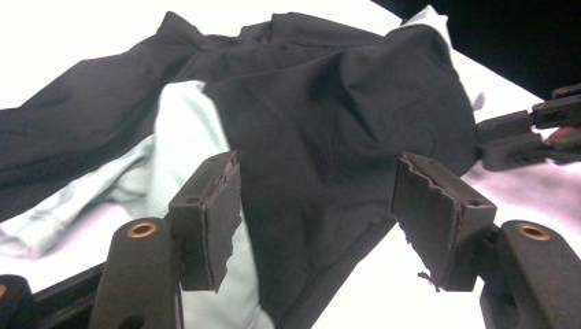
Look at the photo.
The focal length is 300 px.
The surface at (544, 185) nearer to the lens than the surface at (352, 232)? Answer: No
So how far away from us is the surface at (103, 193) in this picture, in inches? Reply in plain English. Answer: Depth: 6.6 in.
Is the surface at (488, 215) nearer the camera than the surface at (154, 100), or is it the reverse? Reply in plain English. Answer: The surface at (488, 215) is nearer.
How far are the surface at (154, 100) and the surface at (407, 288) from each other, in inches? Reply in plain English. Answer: ~8.6 in
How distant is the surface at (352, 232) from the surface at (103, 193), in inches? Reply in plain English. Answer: My estimate is 5.8 in.
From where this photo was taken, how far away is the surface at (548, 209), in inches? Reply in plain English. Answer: It's 9.8 in away.
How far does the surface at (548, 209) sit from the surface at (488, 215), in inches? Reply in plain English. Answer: Close to 9.9 in.
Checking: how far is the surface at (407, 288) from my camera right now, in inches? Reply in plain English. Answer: 6.9 in.
